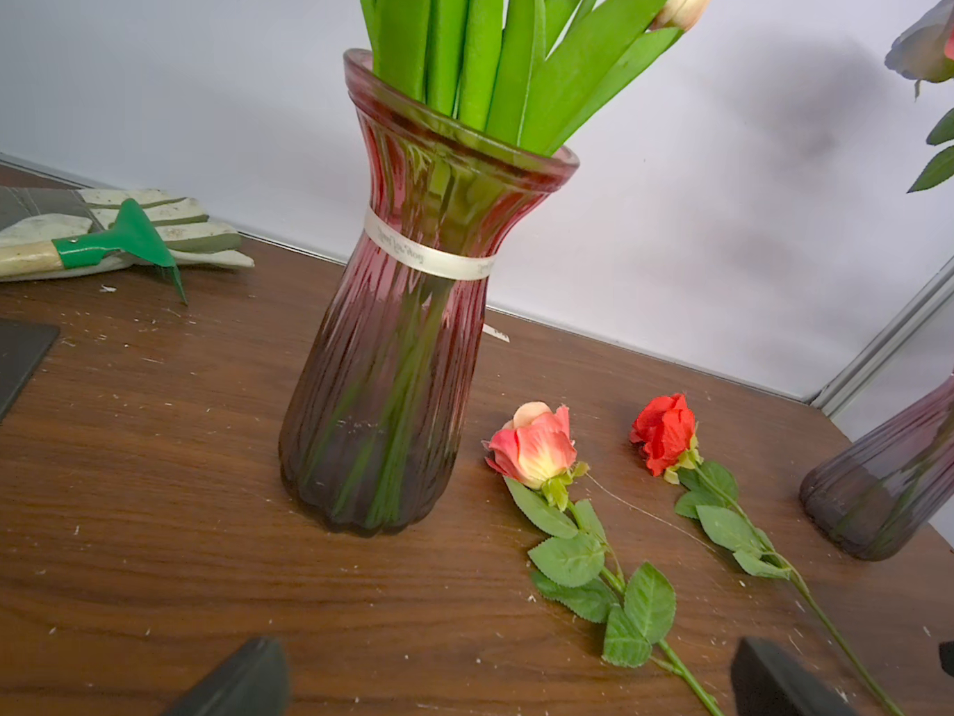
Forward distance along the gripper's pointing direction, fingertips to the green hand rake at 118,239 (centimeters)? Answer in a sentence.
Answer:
The remaining forward travel before the fingers are even with the green hand rake at 118,239 is 26.9 cm.
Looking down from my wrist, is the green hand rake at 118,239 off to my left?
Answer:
yes
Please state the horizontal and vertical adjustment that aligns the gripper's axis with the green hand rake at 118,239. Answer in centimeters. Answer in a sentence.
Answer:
To center the green hand rake at 118,239 on the tool axis, the gripper moves 26.7 cm left and 2.5 cm up.
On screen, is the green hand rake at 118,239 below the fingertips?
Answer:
No.
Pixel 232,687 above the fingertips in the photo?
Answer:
No.
